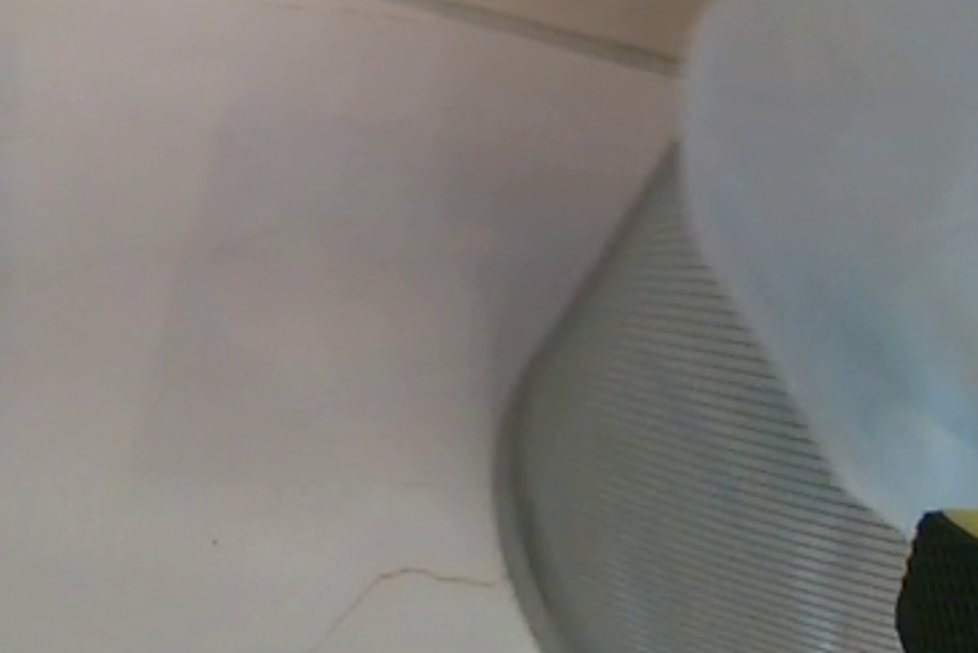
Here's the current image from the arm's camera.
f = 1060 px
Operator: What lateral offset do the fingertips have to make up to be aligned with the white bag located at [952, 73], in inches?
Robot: Roughly 3.5 in to the right for the white bag located at [952, 73].
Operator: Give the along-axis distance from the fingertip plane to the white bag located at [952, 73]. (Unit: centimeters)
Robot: 8.4 cm along the approach axis.
